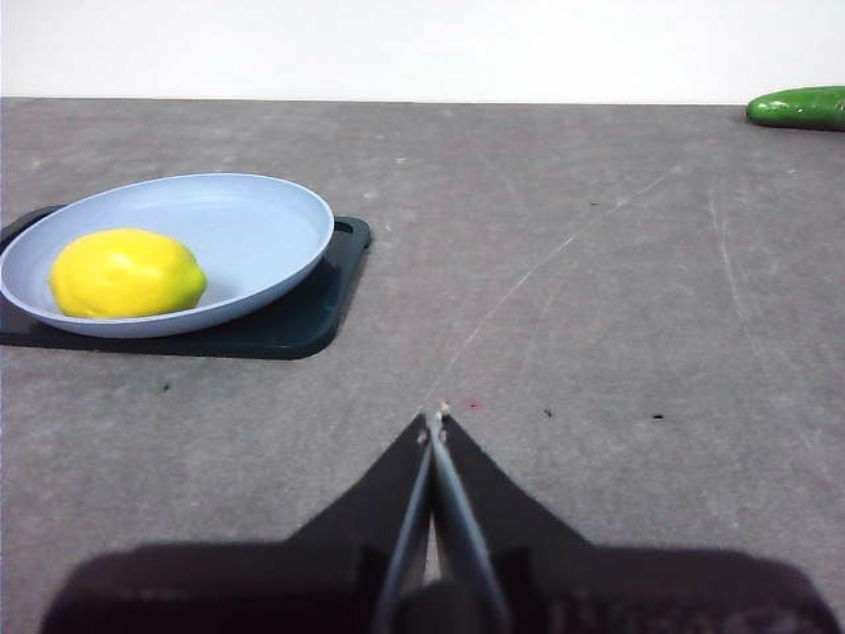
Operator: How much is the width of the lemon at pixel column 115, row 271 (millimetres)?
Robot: 48mm
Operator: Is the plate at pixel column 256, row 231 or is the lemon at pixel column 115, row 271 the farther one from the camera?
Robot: the plate
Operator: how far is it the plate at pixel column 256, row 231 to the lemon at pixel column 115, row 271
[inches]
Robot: 5.3in
